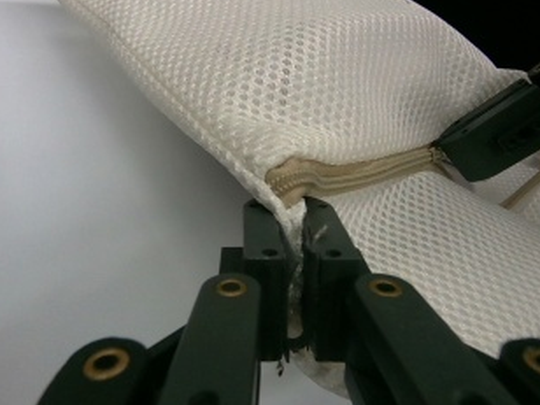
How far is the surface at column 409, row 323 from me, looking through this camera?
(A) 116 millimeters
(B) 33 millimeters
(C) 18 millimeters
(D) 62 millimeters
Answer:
(D) 62 millimeters
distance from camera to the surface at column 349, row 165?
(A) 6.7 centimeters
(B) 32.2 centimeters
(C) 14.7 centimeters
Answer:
(C) 14.7 centimeters
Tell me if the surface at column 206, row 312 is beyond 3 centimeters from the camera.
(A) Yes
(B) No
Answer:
(A) Yes
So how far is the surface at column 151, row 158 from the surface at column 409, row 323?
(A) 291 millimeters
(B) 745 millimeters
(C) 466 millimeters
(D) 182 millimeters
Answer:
(D) 182 millimeters
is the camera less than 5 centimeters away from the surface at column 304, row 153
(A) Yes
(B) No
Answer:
(B) No
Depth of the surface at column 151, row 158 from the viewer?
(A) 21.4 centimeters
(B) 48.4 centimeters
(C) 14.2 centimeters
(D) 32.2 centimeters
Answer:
(A) 21.4 centimeters
